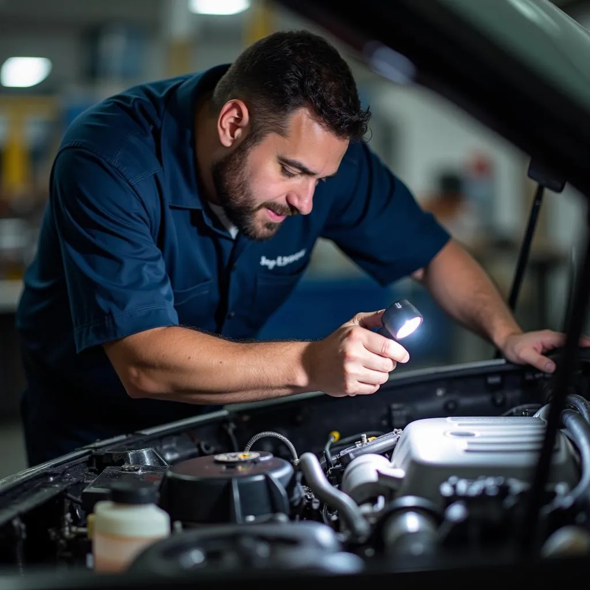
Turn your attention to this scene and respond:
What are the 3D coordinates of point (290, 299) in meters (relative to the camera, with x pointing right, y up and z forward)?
(-0.04, -0.04, 6.31)

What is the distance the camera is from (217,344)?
1.46m

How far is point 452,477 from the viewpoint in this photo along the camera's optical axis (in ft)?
3.44

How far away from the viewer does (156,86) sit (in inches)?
75.4

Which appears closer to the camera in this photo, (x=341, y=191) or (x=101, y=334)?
(x=101, y=334)

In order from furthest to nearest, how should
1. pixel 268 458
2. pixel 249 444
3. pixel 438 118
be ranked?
pixel 438 118 > pixel 249 444 > pixel 268 458

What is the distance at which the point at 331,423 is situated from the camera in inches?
64.5

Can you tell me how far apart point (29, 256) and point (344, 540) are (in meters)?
5.41

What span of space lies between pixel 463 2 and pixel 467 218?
653cm

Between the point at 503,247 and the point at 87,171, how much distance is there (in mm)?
6014

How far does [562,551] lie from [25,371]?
5.08 feet

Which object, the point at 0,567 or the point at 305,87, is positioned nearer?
the point at 0,567

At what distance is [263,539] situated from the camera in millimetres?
896

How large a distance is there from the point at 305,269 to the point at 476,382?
64 centimetres

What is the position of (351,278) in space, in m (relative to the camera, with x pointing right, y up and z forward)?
(0.48, 0.14, 6.55)

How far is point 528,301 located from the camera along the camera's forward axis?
23.0ft

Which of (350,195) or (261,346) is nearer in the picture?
(261,346)

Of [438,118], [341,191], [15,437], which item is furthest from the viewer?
[438,118]

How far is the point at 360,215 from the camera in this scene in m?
2.10

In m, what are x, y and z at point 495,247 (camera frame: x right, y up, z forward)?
(1.85, 0.44, 7.11)

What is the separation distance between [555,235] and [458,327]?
285 cm

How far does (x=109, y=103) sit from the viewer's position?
177 centimetres

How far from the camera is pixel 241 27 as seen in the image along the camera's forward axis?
9.92m
